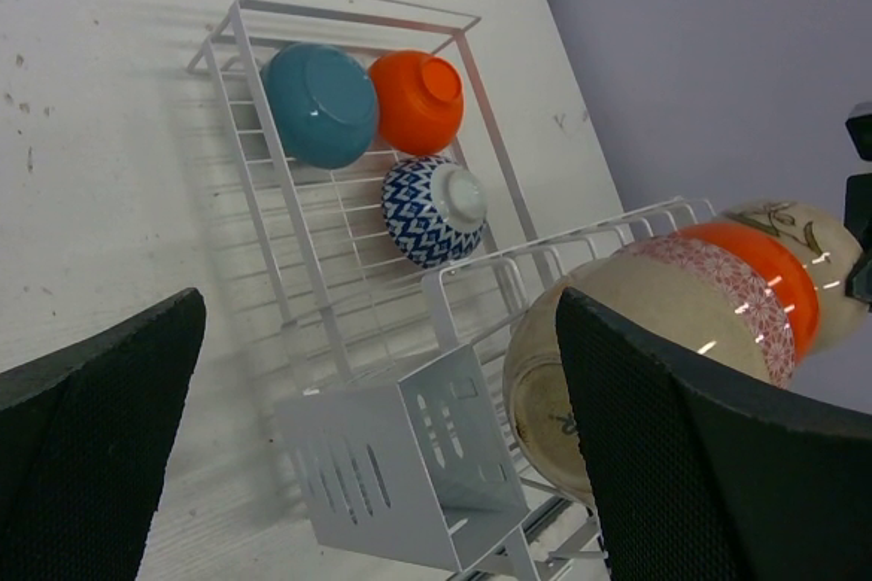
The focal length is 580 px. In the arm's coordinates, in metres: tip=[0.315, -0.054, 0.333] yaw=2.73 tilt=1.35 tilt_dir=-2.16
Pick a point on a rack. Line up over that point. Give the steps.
Rack: at (413, 472)
Where the gripper would land: (87, 434)
Gap right in the image ≈ 0.077 m
Gap up in the image ≈ -0.030 m
Image right, in the arm's axes = (cos(yaw), sin(yaw)) = (cos(2.73), sin(2.73)) = (-0.916, 0.400)
Image up, in the arm's axes = (-sin(yaw), cos(yaw)) = (-0.400, -0.916)
Move = gap right · image right + gap up · image up = 0.077 · (-0.916, 0.400) + (-0.030) · (-0.400, -0.916) = (-0.059, 0.058) m
Target = tip + move = (0.315, -0.054) + (-0.059, 0.058) = (0.256, 0.004) m
Length of the move = √((-0.059)² + 0.058²) = 0.083 m
Already lined up (within 0.02 m)? 0.083 ≥ 0.02, so no
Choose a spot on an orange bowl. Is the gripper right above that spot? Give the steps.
Orange bowl: at (768, 256)
Where the gripper would land: (87, 434)
Gap right in the image ≈ 0.286 m
Gap up in the image ≈ 0.091 m
Image right, in the arm's axes = (cos(yaw), sin(yaw)) = (cos(2.73), sin(2.73)) = (-0.916, 0.400)
Image up, in the arm's axes = (-sin(yaw), cos(yaw)) = (-0.400, -0.916)
Move = gap right · image right + gap up · image up = 0.286 · (-0.916, 0.400) + 0.091 · (-0.400, -0.916) = (-0.298, 0.031) m
Target = tip + move = (0.315, -0.054) + (-0.298, 0.031) = (0.017, -0.023) m
Length of the move = √((-0.298)² + 0.031²) = 0.300 m
Lined up (within 0.02 m)? 0.300 ≥ 0.02, so no
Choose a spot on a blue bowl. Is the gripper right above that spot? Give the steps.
Blue bowl: at (321, 93)
Where the gripper would land: (87, 434)
Gap right in the image ≈ 0.099 m
Gap up in the image ≈ 0.265 m
Image right, in the arm's axes = (cos(yaw), sin(yaw)) = (cos(2.73), sin(2.73)) = (-0.916, 0.400)
Image up, in the arm's axes = (-sin(yaw), cos(yaw)) = (-0.400, -0.916)
Move = gap right · image right + gap up · image up = 0.099 · (-0.916, 0.400) + 0.265 · (-0.400, -0.916) = (-0.197, -0.203) m
Target = tip + move = (0.315, -0.054) + (-0.197, -0.203) = (0.118, -0.257) m
Length of the move = √((-0.197)² + (-0.203)²) = 0.283 m
Lined up (within 0.02 m)? 0.283 ≥ 0.02, so no
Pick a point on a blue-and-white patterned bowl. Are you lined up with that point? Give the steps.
Blue-and-white patterned bowl: at (433, 200)
Where the gripper would land: (87, 434)
Gap right in the image ≈ 0.221 m
Gap up in the image ≈ 0.207 m
Image right, in the arm's axes = (cos(yaw), sin(yaw)) = (cos(2.73), sin(2.73)) = (-0.916, 0.400)
Image up, in the arm's axes = (-sin(yaw), cos(yaw)) = (-0.400, -0.916)
Move = gap right · image right + gap up · image up = 0.221 · (-0.916, 0.400) + 0.207 · (-0.400, -0.916) = (-0.285, -0.101) m
Target = tip + move = (0.315, -0.054) + (-0.285, -0.101) = (0.030, -0.155) m
Length of the move = √((-0.285)² + (-0.101)²) = 0.302 m
Lined up (within 0.02 m)? 0.302 ≥ 0.02, so no
